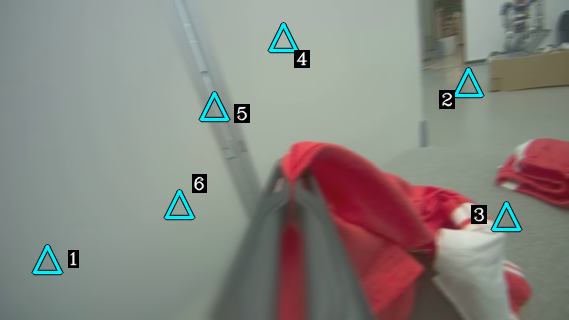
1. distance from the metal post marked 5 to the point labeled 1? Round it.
19in
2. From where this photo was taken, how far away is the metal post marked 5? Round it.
22in
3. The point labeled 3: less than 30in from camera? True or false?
true
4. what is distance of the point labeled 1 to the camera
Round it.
16in
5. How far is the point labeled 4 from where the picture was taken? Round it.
25in
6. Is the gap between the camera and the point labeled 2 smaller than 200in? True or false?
true
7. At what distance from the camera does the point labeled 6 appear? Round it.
21in
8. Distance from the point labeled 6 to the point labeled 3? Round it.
25in
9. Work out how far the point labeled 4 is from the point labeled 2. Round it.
117in
